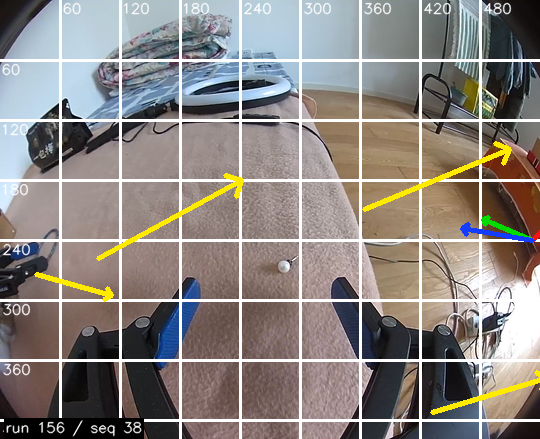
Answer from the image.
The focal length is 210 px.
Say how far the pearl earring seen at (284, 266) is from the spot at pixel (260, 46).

~59.6 inches.

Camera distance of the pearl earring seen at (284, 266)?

~5.7 inches.

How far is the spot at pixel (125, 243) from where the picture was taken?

~6.5 inches.

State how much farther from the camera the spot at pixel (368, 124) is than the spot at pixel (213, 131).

~25.8 inches.

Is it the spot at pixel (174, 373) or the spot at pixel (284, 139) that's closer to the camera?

The spot at pixel (174, 373).

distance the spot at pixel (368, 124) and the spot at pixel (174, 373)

~48.1 inches.

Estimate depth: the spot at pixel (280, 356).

~4.4 inches.

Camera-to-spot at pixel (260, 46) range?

~40.2 inches.

